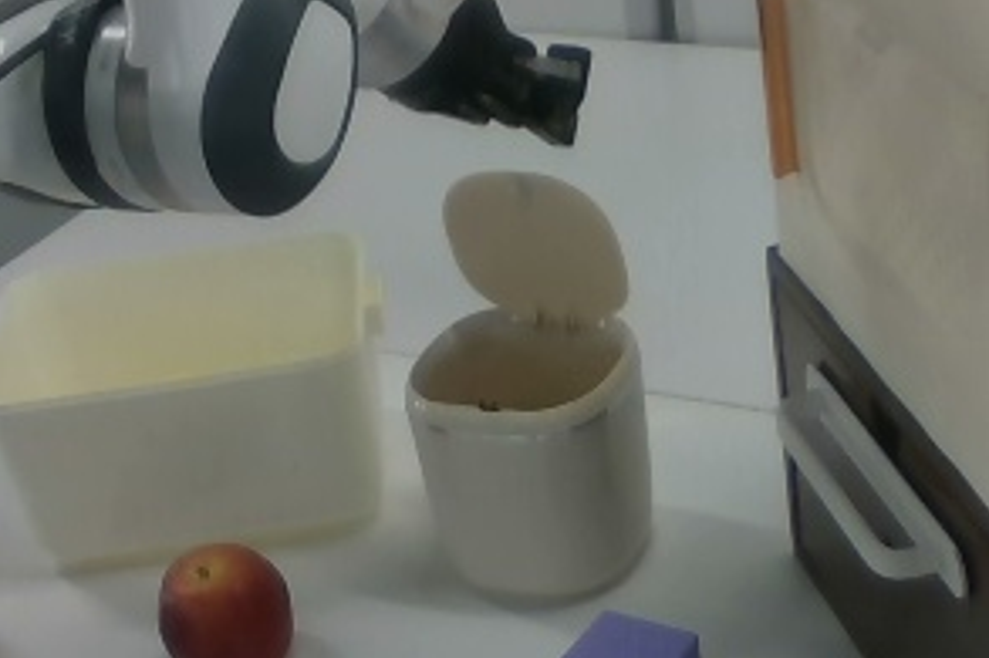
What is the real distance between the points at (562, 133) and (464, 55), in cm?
14.4
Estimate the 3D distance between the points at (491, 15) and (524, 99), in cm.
7.8
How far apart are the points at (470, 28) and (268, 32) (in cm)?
16.8
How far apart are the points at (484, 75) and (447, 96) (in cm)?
2.2
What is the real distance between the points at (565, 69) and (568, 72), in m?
0.002
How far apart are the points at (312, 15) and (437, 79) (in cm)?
14.3
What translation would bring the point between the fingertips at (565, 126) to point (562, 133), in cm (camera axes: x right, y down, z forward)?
-0.2, 0.7, -1.6
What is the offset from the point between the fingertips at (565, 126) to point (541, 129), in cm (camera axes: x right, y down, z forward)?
-1.3, 0.7, -2.5
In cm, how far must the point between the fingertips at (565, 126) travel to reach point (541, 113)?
5.2
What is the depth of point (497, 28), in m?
1.036
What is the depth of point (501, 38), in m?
1.038
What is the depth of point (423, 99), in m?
1.035
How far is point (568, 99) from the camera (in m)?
1.075
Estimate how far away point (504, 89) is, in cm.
107.9
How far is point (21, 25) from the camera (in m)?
0.922
